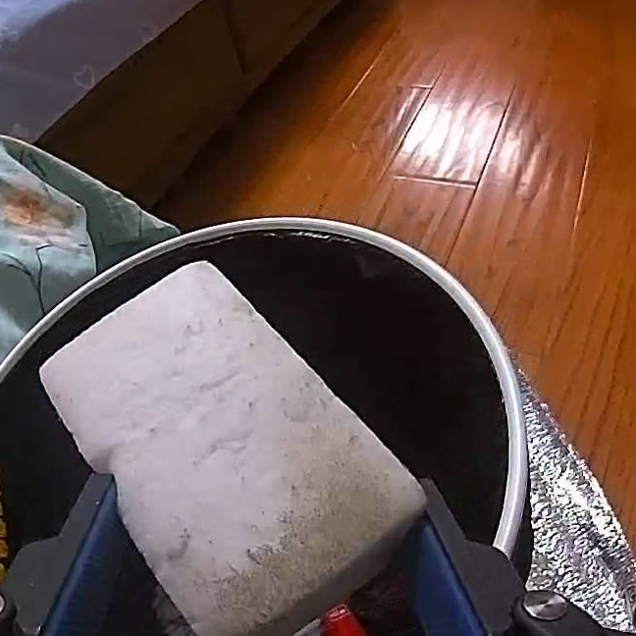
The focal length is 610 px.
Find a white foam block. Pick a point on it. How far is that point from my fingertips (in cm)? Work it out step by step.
Where the fingertips would meet: pixel (258, 502), depth ≈ 12.9 cm
White foam block: pixel (265, 502), depth ≈ 9.9 cm
Forward = object depth − fingertip depth = 9.9 − 12.9 = -3.0 cm
Right of the fingertips ≈ 0.1 cm
Down from the fingertips ≈ -0.9 cm
Distance = √(forward² + right² + down²) = √((-3.0)² + 0.1² + (-0.9)²) = 3.1 cm
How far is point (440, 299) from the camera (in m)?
0.178
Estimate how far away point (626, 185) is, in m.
0.771
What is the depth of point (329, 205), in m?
0.949
